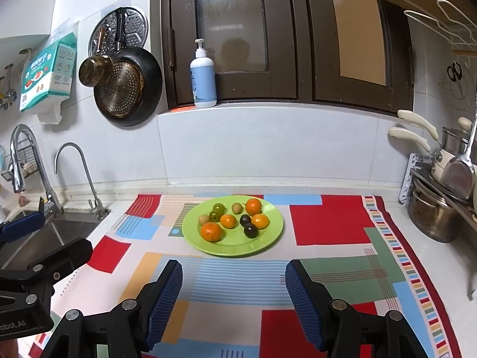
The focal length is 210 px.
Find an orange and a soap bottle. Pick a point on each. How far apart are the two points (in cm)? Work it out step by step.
Orange: pixel (210, 231), depth ~ 40.8 cm
Soap bottle: pixel (203, 76), depth ~ 43.1 cm
Gap in the image plane ~ 36.8 cm
Depth gap = 43.1 - 40.8 = 2.3 cm
Distance = sqrt(gap in the image plane**2 + depth gap**2) = sqrt(36.8**2 + 2.3**2) = 36.9 cm
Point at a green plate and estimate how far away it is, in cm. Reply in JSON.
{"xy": [235, 244], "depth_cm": 41.1}
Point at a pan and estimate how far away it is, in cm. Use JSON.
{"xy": [128, 98], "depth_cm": 42.5}
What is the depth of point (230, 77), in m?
0.483
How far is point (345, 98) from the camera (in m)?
0.462
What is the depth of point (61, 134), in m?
0.530
